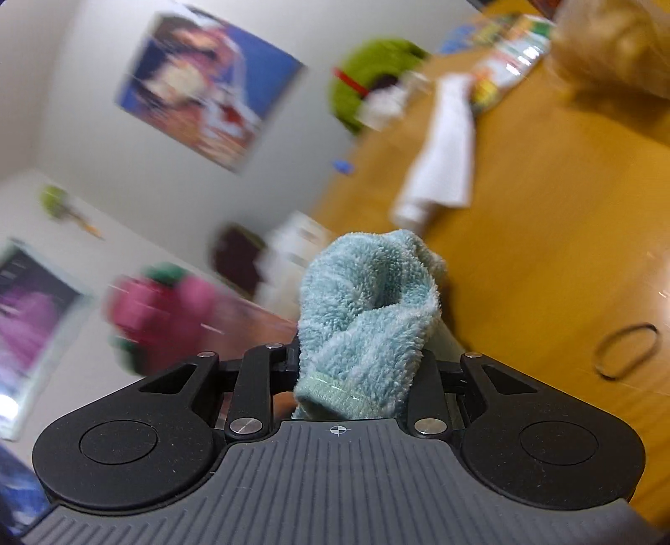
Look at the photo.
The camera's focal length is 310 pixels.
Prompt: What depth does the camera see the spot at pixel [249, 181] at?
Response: I'd say 159.1 cm.

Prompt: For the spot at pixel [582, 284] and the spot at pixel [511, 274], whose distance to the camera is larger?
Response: The spot at pixel [511, 274] is further away.

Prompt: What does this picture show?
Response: A black and grey gripper holds a light blue fluffy cloth beside a yellowish-brown wooden table, with a blurry white wall and colourful pictures behind, all seen at a tilt.

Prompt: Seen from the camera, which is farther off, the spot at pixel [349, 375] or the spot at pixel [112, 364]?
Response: The spot at pixel [112, 364] is further away.

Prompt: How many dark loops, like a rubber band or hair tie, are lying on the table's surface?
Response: One

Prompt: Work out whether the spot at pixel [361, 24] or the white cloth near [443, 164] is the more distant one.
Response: The spot at pixel [361, 24] is farther.

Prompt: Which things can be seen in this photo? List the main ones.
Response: Gripper, cloths, table, wall pictures, pink flowers, dark loop

